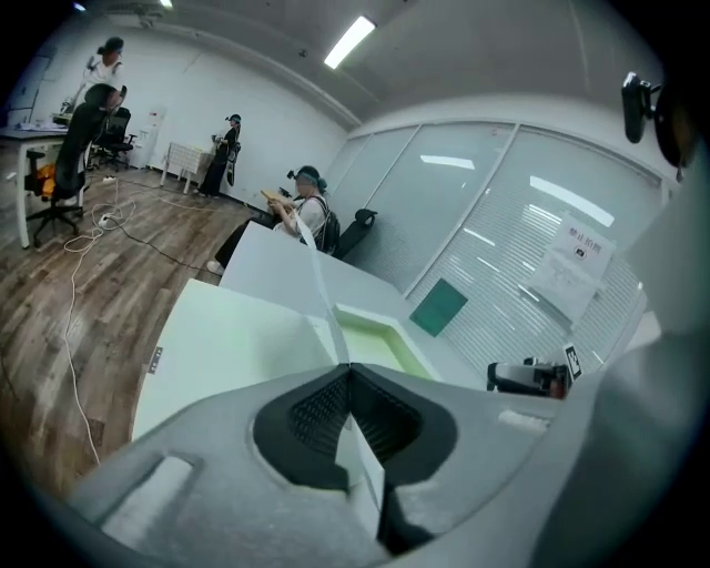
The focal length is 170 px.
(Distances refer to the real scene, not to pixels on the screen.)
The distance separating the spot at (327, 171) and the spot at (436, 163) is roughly 2.88 meters.
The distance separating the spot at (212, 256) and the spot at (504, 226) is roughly 2.44 meters.
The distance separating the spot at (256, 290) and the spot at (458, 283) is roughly 1.02 meters.
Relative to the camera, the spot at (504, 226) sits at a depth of 0.75 meters.
